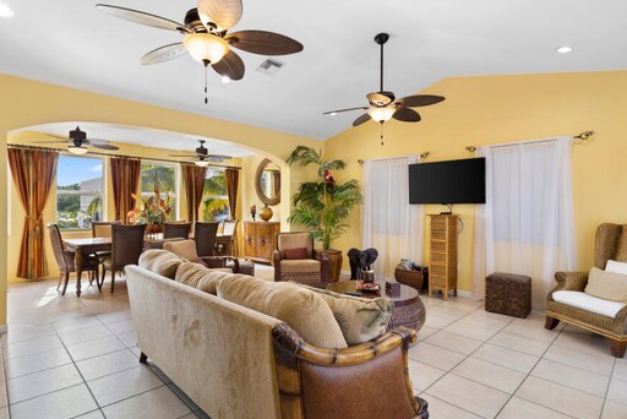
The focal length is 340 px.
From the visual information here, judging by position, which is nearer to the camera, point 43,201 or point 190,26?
point 190,26

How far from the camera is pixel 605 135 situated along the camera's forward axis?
4118 millimetres

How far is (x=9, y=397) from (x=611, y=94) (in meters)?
6.30

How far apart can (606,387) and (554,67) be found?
345 cm

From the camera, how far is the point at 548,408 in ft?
7.71

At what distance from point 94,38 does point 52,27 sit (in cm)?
33

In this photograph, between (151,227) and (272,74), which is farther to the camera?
(151,227)

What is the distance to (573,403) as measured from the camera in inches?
95.3

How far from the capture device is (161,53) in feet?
7.54

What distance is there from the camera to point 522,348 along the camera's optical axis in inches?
131

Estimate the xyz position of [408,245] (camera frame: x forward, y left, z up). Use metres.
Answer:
(5.64, -1.51, -0.59)

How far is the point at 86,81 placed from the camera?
3.63m

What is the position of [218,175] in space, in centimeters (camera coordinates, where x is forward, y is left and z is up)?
(859, 251, 88)

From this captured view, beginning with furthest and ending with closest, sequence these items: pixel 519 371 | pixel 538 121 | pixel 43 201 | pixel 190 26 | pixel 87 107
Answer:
1. pixel 43 201
2. pixel 538 121
3. pixel 87 107
4. pixel 519 371
5. pixel 190 26

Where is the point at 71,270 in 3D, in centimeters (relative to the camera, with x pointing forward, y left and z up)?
(455, 349, -87)

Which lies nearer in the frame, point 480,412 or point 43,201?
point 480,412

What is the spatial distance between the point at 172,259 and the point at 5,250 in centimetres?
226

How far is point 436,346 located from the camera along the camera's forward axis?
10.9 ft

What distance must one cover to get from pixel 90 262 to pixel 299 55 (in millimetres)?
4091

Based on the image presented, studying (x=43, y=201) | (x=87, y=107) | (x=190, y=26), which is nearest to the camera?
(x=190, y=26)

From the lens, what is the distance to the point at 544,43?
3596mm

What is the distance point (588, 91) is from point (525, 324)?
2.80 meters

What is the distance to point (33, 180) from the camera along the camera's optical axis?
17.9 feet
